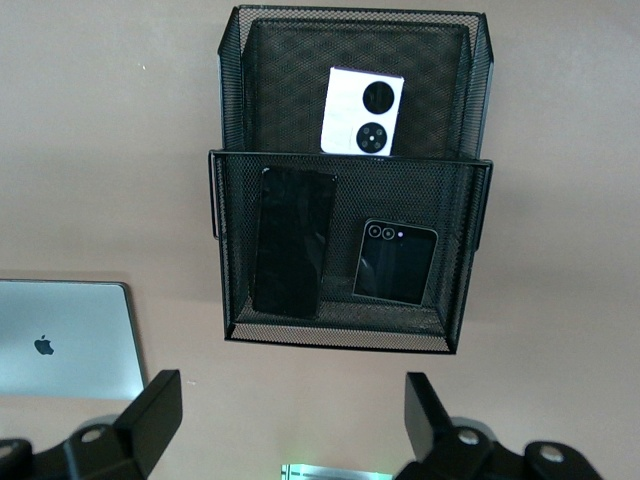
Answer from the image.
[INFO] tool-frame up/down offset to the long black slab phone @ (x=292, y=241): Up: 1.3 inches
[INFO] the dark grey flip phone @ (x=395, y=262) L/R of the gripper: Right
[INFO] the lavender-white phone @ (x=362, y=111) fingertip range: 12.0 inches
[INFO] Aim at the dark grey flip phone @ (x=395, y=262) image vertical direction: Up
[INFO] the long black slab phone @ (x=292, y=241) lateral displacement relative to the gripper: Left: 0.7 inches
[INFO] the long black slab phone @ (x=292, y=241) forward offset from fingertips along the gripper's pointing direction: 8.8 inches
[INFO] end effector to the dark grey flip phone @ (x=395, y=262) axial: 8.7 inches
